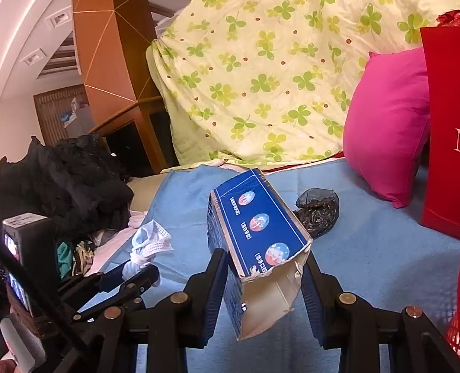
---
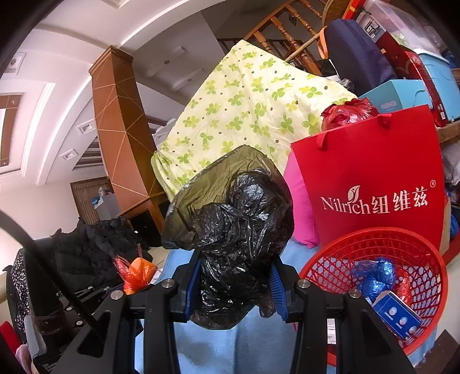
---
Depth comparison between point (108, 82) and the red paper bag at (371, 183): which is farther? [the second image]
point (108, 82)
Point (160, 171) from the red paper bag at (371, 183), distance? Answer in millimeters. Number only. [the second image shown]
1397
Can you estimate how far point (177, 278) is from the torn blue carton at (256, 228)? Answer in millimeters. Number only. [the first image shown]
384
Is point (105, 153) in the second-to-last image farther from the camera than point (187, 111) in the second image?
no
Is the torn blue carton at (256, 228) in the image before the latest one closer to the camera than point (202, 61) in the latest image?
yes
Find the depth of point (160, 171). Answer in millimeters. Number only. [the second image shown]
1339
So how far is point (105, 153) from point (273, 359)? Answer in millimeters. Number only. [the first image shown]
1209
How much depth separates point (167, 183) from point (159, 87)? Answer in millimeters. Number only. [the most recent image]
1336
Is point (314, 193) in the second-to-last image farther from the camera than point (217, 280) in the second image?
yes
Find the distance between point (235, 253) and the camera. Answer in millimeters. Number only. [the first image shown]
101
